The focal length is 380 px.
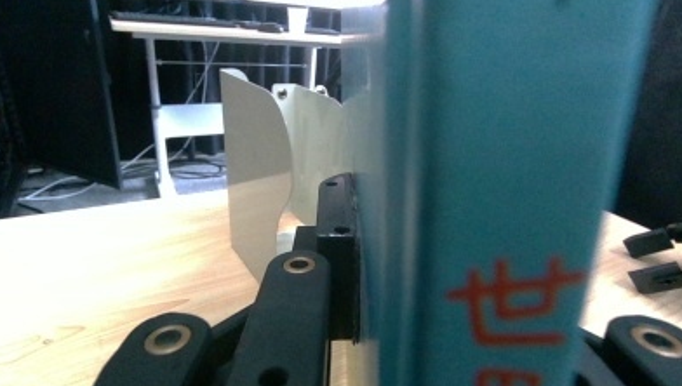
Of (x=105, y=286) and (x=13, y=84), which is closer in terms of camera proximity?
(x=105, y=286)

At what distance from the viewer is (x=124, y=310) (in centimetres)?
28.3

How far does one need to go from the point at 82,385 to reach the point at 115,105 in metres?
1.721

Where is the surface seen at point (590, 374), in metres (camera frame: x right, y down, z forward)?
(0.037, 0.027, 0.057)

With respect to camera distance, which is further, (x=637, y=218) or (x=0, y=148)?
(x=0, y=148)

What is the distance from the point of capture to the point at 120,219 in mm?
398

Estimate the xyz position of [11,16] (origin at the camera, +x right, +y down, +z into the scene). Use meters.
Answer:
(-1.220, -0.653, 1.363)

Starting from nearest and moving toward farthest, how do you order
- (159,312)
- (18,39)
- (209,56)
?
1. (159,312)
2. (18,39)
3. (209,56)

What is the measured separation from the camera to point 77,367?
0.776 feet

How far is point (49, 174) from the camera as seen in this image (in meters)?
1.732

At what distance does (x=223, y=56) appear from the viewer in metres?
1.785

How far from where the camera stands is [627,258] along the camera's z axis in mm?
438

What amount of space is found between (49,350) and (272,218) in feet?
0.560

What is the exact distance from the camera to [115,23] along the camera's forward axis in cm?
117.1

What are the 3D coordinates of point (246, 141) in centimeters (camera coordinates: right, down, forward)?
(-7.1, -3.8, 28.2)

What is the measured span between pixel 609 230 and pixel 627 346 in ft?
1.759

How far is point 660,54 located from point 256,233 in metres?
1.342

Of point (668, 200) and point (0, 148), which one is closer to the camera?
point (668, 200)

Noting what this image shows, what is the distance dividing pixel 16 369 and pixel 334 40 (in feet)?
4.750

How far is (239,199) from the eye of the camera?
32.4 cm

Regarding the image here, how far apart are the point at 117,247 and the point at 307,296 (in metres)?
0.351

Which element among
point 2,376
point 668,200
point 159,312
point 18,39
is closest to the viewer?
point 2,376

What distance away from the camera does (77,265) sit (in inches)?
12.82
